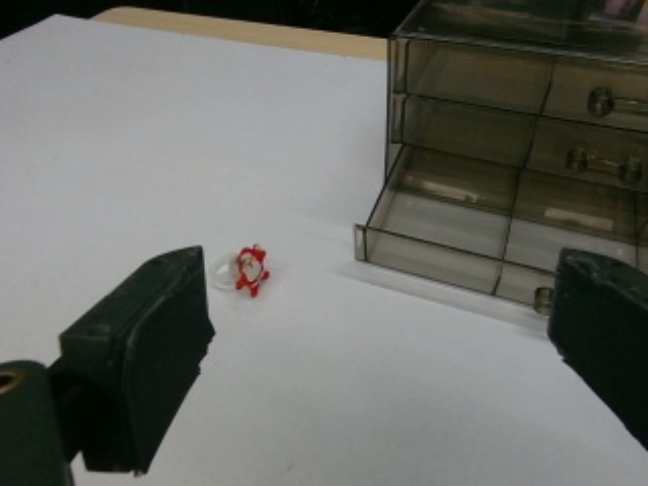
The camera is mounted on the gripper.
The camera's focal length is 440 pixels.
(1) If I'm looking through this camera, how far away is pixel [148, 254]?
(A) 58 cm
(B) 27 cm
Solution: (B) 27 cm
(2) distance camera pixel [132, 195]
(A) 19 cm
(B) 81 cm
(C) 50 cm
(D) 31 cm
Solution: (D) 31 cm
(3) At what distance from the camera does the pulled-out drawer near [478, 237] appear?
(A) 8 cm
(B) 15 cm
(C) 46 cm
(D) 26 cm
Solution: (D) 26 cm
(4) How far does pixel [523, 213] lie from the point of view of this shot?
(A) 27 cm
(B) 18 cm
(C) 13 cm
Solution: (A) 27 cm
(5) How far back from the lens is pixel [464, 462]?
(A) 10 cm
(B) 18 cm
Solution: (B) 18 cm
